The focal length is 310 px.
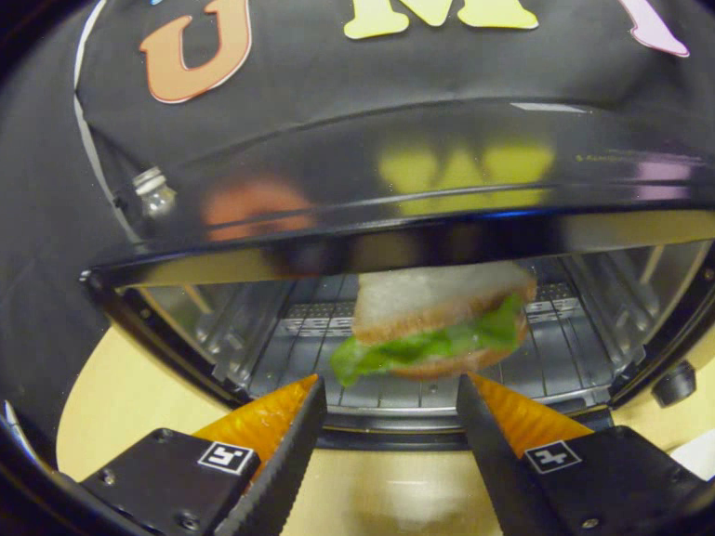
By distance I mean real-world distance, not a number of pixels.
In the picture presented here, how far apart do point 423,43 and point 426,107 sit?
0.134 metres

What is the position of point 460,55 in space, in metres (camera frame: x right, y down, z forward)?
(0.157, -0.393, 0.346)

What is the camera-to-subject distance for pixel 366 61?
0.382 meters

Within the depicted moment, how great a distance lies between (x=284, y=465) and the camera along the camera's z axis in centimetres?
7.5

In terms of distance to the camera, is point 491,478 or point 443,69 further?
point 443,69

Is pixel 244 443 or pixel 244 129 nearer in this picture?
pixel 244 443

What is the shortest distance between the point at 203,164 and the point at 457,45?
19.98 inches

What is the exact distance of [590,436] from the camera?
0.188 feet

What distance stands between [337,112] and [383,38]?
0.571 feet

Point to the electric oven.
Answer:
(434,202)

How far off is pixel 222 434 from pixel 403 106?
0.515m

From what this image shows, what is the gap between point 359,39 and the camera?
14.10 inches

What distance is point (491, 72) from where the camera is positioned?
36.1cm

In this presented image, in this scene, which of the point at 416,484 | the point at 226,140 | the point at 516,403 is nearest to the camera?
the point at 516,403

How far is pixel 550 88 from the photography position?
1.141ft

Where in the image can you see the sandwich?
(438, 318)

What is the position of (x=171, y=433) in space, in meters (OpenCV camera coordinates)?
(-0.063, 0.061, 0.069)

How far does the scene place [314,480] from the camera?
19.8 centimetres

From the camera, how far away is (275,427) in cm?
9.5
